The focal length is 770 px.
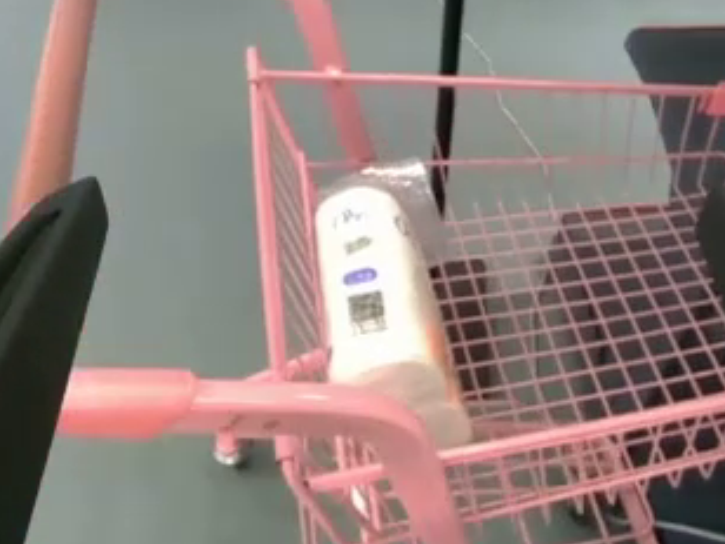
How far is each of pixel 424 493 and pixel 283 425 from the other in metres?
0.113

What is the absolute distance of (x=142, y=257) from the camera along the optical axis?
1.493 m

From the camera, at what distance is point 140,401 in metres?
0.326

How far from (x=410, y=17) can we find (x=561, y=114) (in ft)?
1.699

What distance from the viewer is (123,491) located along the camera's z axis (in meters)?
1.162

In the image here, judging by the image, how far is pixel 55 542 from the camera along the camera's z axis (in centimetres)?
111.4

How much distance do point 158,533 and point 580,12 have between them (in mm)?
1645

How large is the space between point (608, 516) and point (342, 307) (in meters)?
0.744

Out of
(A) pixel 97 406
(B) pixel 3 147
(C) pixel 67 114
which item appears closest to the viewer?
(A) pixel 97 406

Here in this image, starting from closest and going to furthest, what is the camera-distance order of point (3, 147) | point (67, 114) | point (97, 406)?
point (97, 406) < point (67, 114) < point (3, 147)

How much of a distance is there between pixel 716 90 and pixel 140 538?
0.937 meters

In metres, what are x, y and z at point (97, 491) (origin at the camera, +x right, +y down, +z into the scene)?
(-0.395, 0.323, 1.160)

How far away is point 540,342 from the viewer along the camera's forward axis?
1.331 metres

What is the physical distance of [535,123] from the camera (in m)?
1.721

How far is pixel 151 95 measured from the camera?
177.2 cm

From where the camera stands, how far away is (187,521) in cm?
114.3

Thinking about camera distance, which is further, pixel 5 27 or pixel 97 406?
pixel 5 27

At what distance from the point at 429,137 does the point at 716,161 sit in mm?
913

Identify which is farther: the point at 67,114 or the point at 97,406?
the point at 67,114

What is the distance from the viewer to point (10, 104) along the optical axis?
174.6 centimetres

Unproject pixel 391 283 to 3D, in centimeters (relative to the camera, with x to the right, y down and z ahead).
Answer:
(1.8, 0.8, 55.7)

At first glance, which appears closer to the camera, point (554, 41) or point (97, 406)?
point (97, 406)

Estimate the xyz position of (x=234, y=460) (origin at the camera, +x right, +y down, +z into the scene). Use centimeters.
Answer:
(-19.7, 28.2, 117.9)
